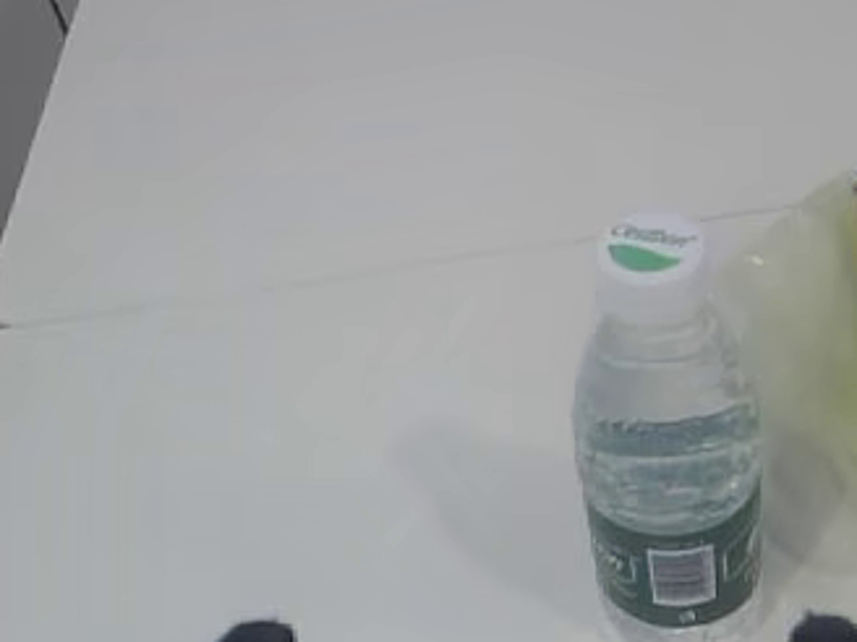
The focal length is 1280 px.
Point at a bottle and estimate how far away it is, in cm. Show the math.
Location: (670, 455)
Endpoints: (576, 432), (758, 419)
Span in the image = √((758 − 576)² + (432 − 419)²) = 182 px
Physical span ≈ 5.6 cm
Depth = focal length × physical span / span in the image = 1280 × 5.6 / 182 = 39.4 cm
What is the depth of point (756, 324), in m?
0.510
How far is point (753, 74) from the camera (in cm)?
68.8
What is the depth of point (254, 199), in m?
0.678
